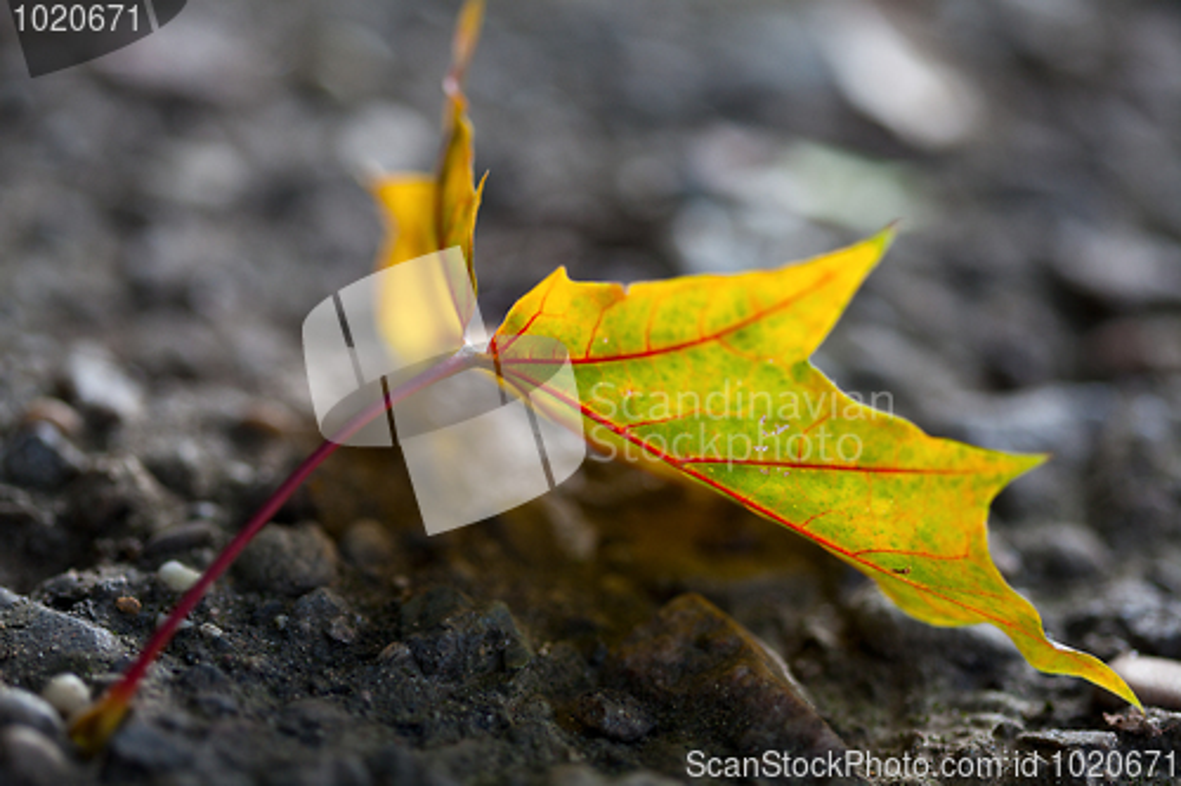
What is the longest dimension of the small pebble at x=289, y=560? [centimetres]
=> 1.2 centimetres
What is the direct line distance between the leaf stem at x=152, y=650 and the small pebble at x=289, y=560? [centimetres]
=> 2.8 centimetres
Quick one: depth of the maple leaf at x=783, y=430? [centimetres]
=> 10.9 centimetres
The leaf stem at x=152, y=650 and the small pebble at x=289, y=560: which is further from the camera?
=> The small pebble
